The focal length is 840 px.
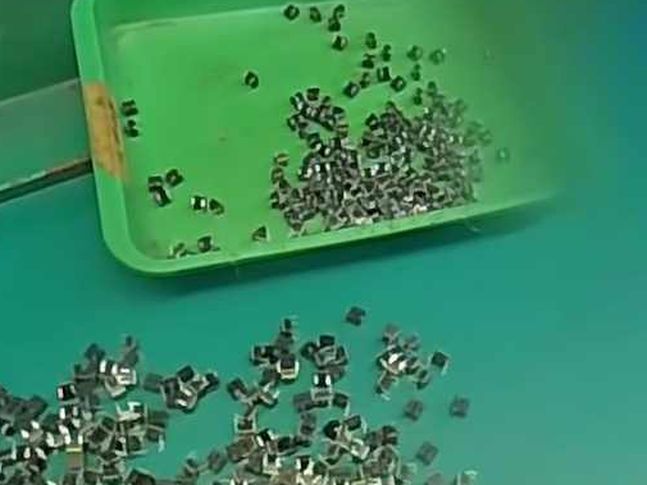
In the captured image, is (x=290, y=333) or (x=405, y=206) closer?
(x=290, y=333)

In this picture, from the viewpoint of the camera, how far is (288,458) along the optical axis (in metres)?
0.30

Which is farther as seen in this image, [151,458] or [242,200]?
[242,200]

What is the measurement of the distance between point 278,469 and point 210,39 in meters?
0.22

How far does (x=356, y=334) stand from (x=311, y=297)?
2.5cm

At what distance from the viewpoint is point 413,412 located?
1.032 feet

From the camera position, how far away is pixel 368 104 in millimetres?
400

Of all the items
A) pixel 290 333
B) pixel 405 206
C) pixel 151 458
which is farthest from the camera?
pixel 405 206

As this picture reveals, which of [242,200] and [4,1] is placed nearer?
[242,200]

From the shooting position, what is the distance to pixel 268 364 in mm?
324

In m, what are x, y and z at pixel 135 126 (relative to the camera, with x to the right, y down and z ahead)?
(-0.086, -0.053, 0.388)

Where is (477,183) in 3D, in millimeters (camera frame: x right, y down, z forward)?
(69, -26, 381)

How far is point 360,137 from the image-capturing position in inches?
15.27

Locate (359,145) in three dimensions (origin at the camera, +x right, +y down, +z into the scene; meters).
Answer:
(0.016, -0.044, 0.385)

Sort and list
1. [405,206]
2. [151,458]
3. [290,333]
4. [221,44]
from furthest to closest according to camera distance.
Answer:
1. [221,44]
2. [405,206]
3. [290,333]
4. [151,458]

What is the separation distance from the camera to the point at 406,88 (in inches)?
16.03

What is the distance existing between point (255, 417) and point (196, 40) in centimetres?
20.2

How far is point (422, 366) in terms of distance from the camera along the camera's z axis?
12.79 inches

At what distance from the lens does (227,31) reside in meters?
0.43

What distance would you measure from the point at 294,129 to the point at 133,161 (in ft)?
0.24

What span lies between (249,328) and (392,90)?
144mm

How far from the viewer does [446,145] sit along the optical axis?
390mm

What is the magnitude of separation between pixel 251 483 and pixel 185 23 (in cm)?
23.9
